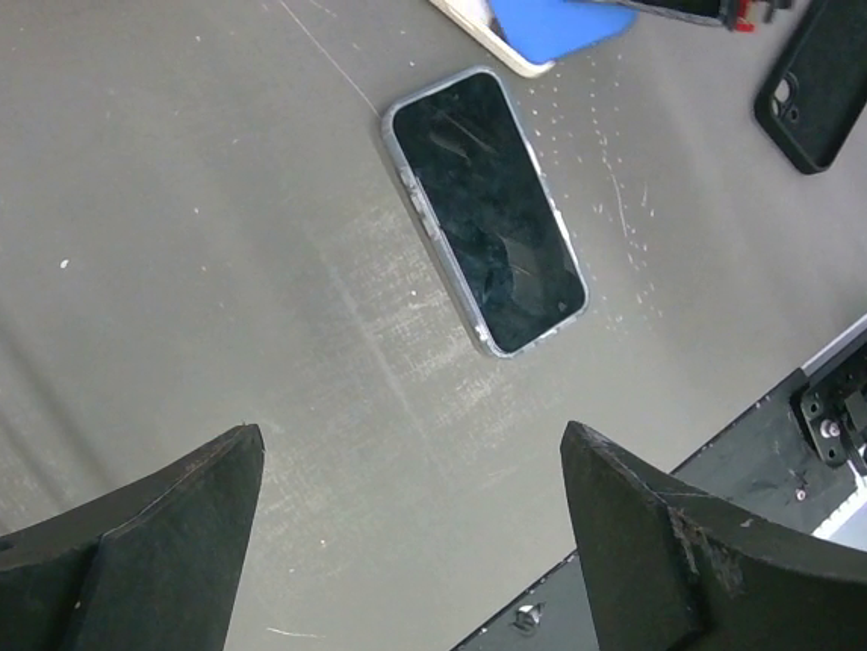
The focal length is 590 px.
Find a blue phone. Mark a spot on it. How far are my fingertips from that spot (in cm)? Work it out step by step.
Where the fingertips would meet: pixel (409, 440), depth ≈ 14.9 cm
Blue phone: pixel (546, 31), depth ≈ 31.0 cm
Ahead = object depth - fingertip depth = 31.0 - 14.9 = 16.1 cm
Right of the fingertips ≈ 7.4 cm
Down from the fingertips ≈ -19.5 cm
Distance = sqrt(ahead^2 + right^2 + down^2) = sqrt(16.1^2 + 7.4^2 + (-19.5)^2) = 26.3 cm
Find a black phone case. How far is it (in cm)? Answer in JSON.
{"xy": [816, 91], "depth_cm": 41.2}
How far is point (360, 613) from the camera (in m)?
0.325
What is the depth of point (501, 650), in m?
0.355
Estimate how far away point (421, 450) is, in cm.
33.1
